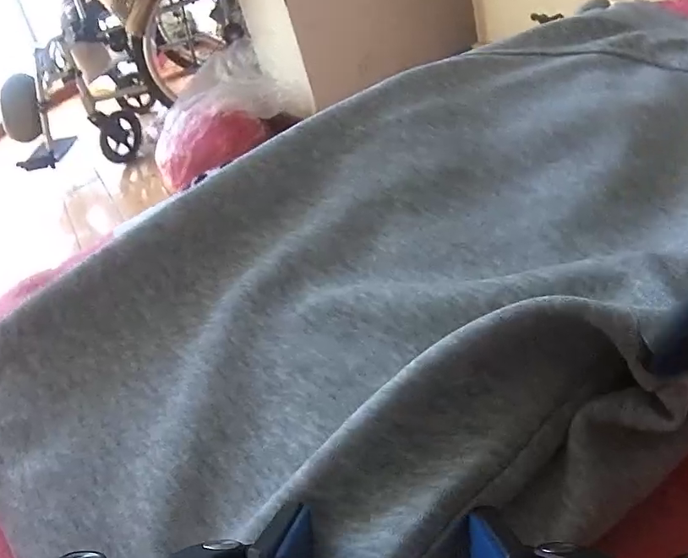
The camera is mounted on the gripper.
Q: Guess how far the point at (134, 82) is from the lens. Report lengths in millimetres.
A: That's 1737 millimetres.
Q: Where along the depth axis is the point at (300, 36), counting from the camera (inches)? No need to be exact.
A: That's 52 inches.
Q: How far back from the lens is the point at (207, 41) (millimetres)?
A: Somewhere near 1891 millimetres.
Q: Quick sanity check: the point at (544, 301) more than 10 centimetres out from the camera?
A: Yes
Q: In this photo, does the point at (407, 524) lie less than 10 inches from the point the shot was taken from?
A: Yes
